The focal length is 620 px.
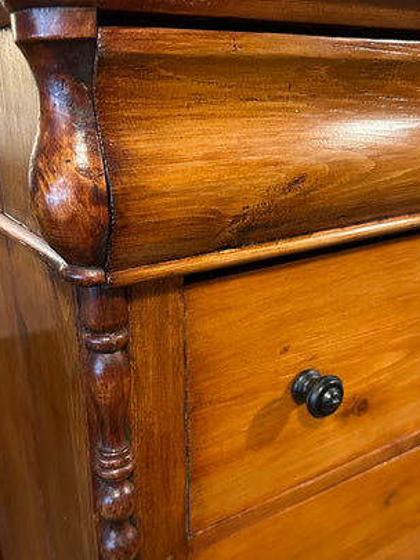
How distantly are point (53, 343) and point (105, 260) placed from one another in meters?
0.13

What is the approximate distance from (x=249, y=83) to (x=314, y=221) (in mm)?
114

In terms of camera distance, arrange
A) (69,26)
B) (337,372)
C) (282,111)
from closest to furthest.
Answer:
(69,26)
(282,111)
(337,372)

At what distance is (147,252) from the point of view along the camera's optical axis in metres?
0.38

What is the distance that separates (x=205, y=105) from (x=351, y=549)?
1.62ft

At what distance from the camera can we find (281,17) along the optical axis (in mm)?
388

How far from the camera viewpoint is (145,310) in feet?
1.36

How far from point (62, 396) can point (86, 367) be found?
0.07m

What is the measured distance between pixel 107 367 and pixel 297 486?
252 mm

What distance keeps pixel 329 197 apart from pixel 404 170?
79mm

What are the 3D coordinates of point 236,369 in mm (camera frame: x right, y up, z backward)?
(21, -70, -477)

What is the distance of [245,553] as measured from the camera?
0.55 meters

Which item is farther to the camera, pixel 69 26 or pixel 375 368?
pixel 375 368

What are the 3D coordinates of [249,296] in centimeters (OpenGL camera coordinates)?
(3, -1, -47)

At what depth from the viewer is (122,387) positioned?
412 millimetres

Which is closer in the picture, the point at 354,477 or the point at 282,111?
the point at 282,111

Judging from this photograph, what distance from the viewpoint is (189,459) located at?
48 centimetres

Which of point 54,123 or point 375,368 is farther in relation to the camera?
point 375,368

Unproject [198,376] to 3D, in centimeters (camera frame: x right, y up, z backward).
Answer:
(-1, -7, -46)

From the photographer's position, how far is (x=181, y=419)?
18.0 inches

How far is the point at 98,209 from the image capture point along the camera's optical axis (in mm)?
347

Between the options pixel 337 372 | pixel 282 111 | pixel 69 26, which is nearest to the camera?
pixel 69 26

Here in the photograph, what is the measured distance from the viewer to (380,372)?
0.58 m
